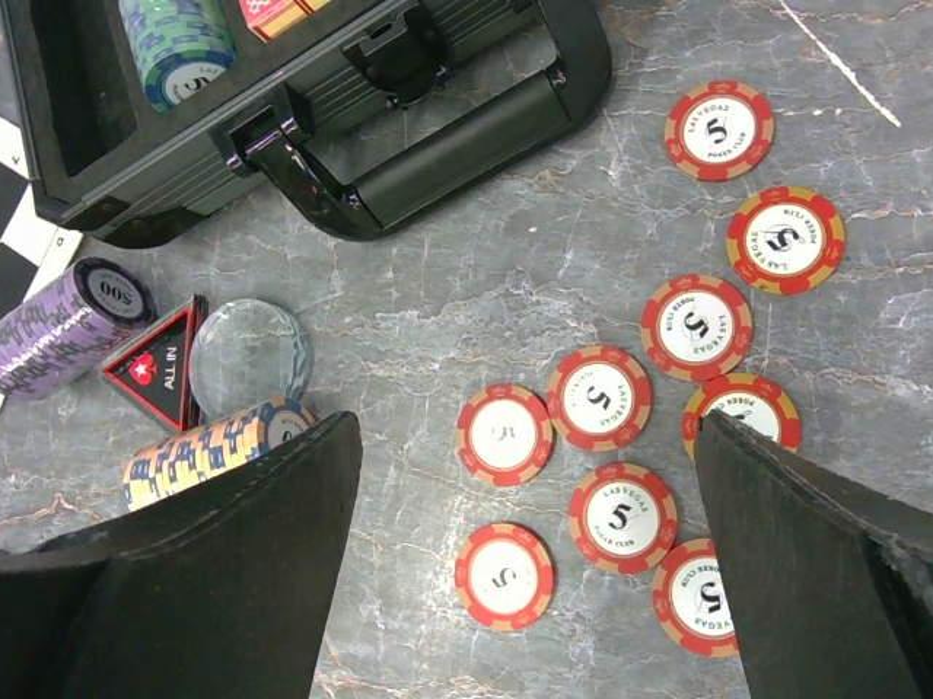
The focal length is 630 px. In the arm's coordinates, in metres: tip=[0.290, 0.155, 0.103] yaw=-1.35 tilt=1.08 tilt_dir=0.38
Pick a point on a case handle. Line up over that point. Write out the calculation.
Case handle: pixel (543, 109)
Going straight down, the gripper lands at: (598, 435)
Gap right in the picture ~ -0.016 m
Gap up in the picture ~ 0.122 m
Picture right, in the arm's axes = (cos(yaw), sin(yaw)) = (cos(-1.35), sin(-1.35)) = (0.219, -0.976)
Picture up, in the arm's axes = (-sin(yaw), cos(yaw)) = (0.976, 0.219)
Move = gap right * picture right + gap up * picture up = -0.016 * (0.219, -0.976) + 0.122 * (0.976, 0.219) = (0.116, 0.042) m
Target = tip + move = (0.290, 0.155) + (0.116, 0.042) = (0.406, 0.197) m
Distance to move = sqrt(0.116**2 + 0.042**2) = 0.123 m
Lined up already (within 0.02 m)? 0.123 >= 0.02, so no
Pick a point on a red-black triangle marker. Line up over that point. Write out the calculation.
Red-black triangle marker: pixel (143, 370)
Going straight down, the gripper lands at: (598, 435)
Gap right in the picture ~ -0.217 m
Gap up in the picture ~ 0.031 m
Picture right, in the arm's axes = (cos(yaw), sin(yaw)) = (cos(-1.35), sin(-1.35)) = (0.219, -0.976)
Picture up, in the arm's axes = (-sin(yaw), cos(yaw)) = (0.976, 0.219)
Move = gap right * picture right + gap up * picture up = -0.217 * (0.219, -0.976) + 0.031 * (0.976, 0.219) = (-0.017, 0.219) m
Target = tip + move = (0.290, 0.155) + (-0.017, 0.219) = (0.273, 0.374) m
Distance to move = sqrt((-0.017)**2 + 0.219**2) = 0.220 m
Lined up already (within 0.02 m)? 0.220 >= 0.02, so no
